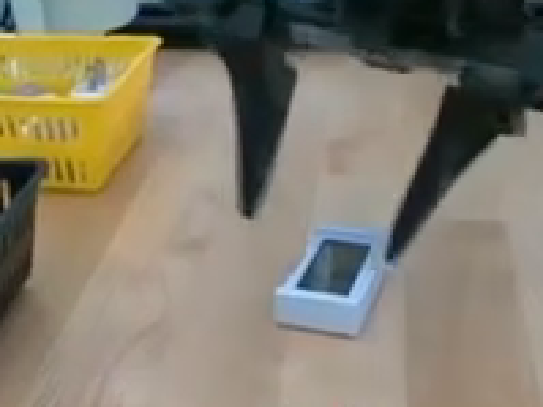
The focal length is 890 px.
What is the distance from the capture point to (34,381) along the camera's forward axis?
33.0 cm

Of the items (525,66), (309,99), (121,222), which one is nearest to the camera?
(525,66)

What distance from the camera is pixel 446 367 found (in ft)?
1.099

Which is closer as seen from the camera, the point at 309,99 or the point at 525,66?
the point at 525,66

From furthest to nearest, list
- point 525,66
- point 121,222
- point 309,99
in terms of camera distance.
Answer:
point 309,99 > point 121,222 > point 525,66

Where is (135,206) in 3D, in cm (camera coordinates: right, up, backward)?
(-7.2, -0.2, -46.4)

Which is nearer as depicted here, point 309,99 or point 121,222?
point 121,222

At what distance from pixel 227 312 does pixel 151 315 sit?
0.106 ft

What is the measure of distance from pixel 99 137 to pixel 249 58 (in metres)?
0.133

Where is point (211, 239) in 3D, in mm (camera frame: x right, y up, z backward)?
(-29, -18, -429)

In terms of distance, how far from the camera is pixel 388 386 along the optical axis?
325 mm

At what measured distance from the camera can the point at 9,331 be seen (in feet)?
1.180

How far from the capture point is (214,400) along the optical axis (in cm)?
31.9

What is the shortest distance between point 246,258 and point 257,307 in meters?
0.042

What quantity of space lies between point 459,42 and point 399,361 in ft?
0.396

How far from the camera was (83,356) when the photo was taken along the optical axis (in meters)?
0.345

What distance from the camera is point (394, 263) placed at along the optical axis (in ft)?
1.200

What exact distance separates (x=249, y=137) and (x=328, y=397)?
0.117 metres

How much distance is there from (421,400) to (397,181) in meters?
0.184

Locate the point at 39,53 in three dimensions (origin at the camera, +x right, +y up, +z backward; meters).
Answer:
(-0.145, 0.092, -0.554)

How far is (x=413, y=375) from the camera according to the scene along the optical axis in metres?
0.332

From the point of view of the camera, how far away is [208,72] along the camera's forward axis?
658 mm
